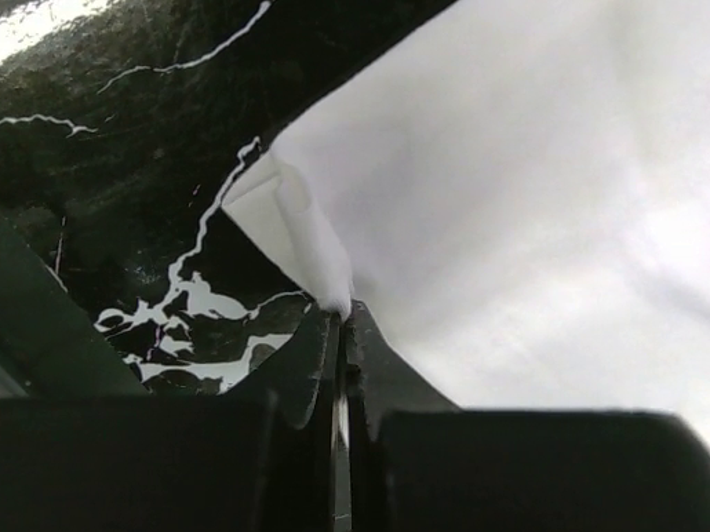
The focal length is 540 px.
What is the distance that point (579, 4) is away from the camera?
134 millimetres

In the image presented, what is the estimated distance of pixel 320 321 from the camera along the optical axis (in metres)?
0.129

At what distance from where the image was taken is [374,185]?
0.145 m

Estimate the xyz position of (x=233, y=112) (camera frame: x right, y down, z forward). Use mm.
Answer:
(-30, -38, 130)

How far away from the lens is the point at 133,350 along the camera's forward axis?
0.150 meters

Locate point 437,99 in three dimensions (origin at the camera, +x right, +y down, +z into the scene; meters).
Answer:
(0.021, -0.043, 0.138)

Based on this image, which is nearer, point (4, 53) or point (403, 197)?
point (4, 53)

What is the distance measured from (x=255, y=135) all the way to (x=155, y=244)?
3.9 centimetres

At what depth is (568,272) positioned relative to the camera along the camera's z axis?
16.6cm

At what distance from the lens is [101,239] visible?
0.136 meters

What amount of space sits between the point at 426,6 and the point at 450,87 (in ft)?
0.068

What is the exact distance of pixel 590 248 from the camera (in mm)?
164

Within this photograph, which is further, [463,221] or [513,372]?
[513,372]

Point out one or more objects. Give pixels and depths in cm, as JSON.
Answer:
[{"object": "t-shirt", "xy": [570, 160], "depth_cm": 15.1}]

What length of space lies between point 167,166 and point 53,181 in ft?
0.089

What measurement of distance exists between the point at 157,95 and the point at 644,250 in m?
0.147

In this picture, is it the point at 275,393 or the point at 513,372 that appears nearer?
the point at 275,393

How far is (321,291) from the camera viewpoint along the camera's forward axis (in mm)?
151
